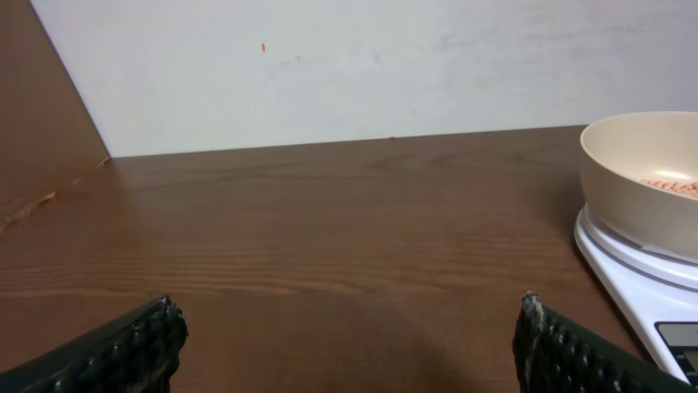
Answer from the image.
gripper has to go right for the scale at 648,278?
yes

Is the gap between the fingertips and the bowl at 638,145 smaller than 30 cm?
no

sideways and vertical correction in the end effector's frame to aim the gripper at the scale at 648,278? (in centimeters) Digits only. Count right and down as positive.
(22.5, 10.0)

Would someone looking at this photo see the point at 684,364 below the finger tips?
yes

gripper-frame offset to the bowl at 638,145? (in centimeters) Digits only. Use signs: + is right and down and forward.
(27.8, 3.3, 25.7)

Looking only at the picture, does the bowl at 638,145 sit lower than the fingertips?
no

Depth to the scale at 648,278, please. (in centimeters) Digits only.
26.5

